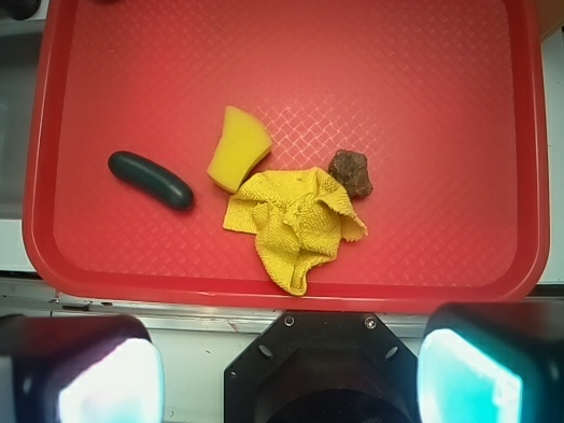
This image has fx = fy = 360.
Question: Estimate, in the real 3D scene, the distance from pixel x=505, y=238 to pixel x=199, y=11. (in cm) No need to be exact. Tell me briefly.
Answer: Roughly 33 centimeters.

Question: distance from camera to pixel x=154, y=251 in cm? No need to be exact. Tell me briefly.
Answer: 29 centimeters.

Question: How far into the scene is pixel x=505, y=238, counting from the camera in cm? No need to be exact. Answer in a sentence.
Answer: Its depth is about 29 centimeters.

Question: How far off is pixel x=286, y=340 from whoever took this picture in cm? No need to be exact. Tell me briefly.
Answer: Roughly 26 centimeters from the viewpoint.

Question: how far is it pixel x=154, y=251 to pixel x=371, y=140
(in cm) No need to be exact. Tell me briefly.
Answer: About 20 centimeters apart.

